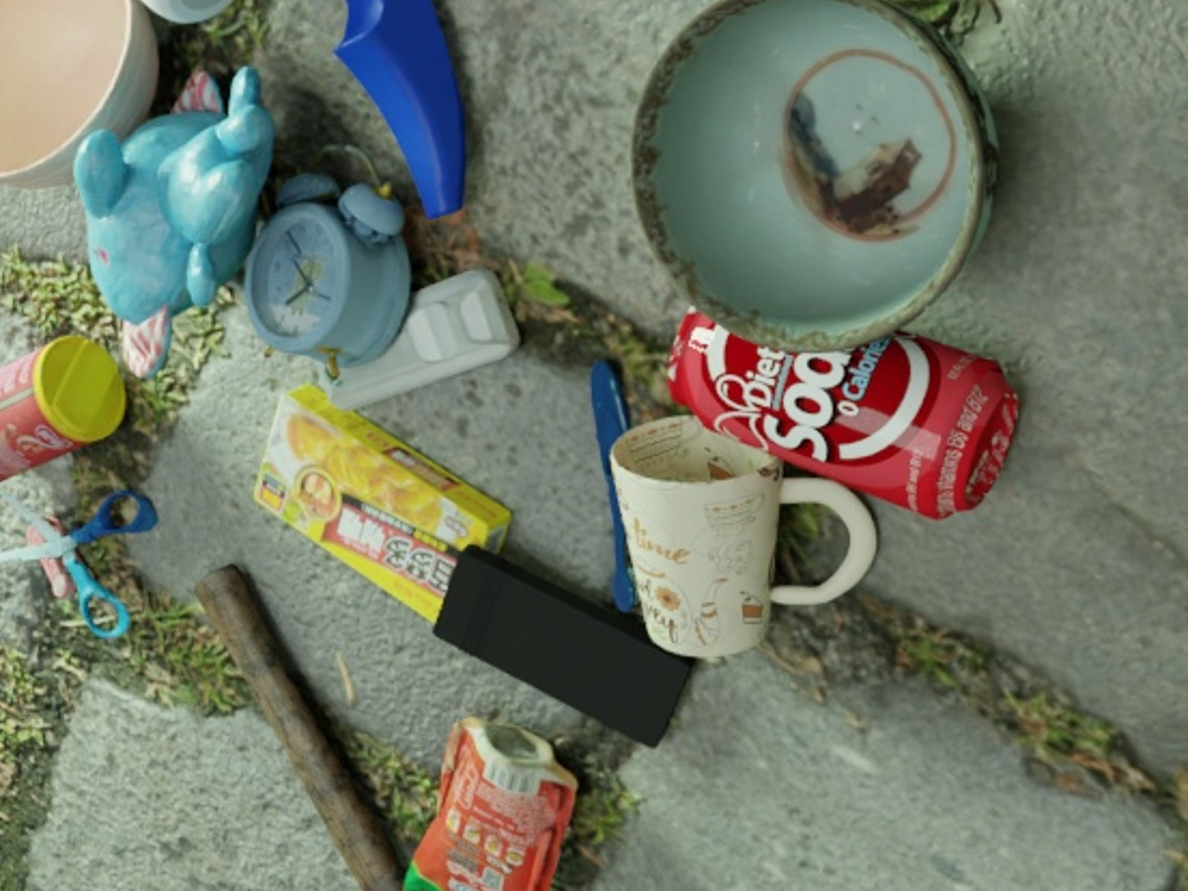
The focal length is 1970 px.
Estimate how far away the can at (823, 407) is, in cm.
89.4
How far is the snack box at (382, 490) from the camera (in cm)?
110.9
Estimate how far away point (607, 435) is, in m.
1.01
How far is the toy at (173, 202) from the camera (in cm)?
106.7
